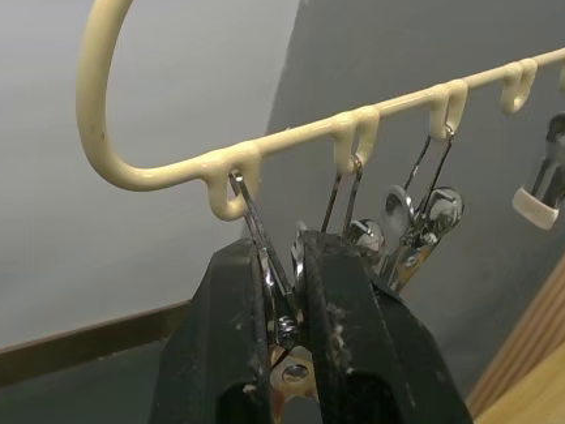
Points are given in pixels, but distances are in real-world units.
The distance separating the point at <275, 95> and the point at <320, 317> is roughly 38.3 inches.
The point at <368, 393> is at a depth of 2.6 inches.
The distance between the lens and the point at <396, 329> is 2.9 inches.
Going straight from the point at <560, 313> to the point at <368, 393> covers 20.5 inches.
From the lens, the point at <320, 317> is about 2.9 inches away.
Going straight from the point at <396, 329> to the point at <296, 316> covers 1.0 inches.
